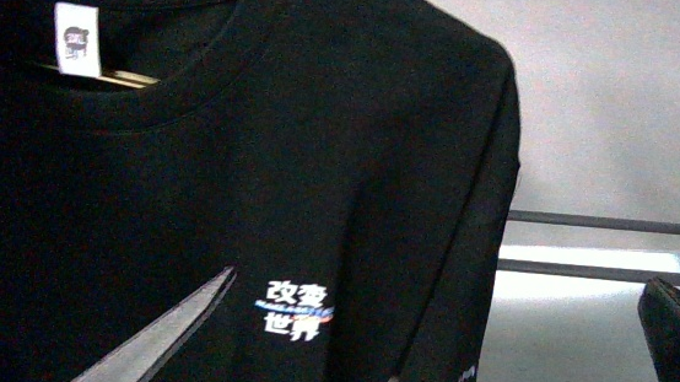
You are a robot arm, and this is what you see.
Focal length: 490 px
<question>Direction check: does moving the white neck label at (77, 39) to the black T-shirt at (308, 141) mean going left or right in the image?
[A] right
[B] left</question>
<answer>A</answer>
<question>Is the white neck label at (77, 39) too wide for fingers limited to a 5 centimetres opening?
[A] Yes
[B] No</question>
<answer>B</answer>
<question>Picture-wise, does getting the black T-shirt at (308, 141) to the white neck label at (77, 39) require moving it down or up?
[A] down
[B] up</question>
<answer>B</answer>
